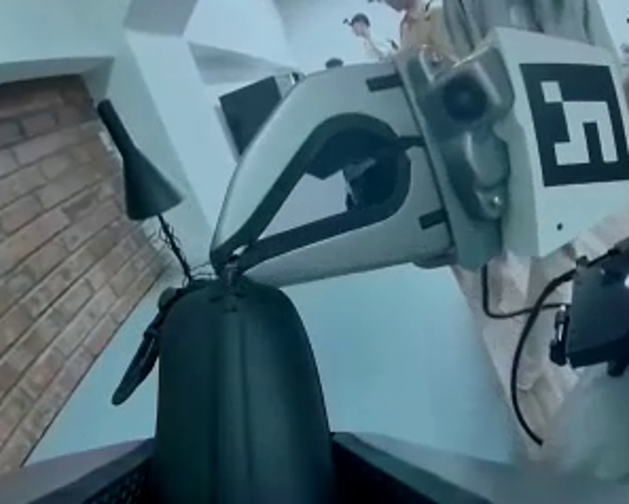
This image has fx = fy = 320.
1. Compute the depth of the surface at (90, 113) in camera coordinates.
About 74.8cm.
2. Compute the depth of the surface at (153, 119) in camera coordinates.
About 82.0cm.
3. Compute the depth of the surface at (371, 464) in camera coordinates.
About 8.5cm.
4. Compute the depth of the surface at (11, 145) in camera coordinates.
About 49.2cm.
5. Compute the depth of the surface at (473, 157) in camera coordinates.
About 12.5cm.
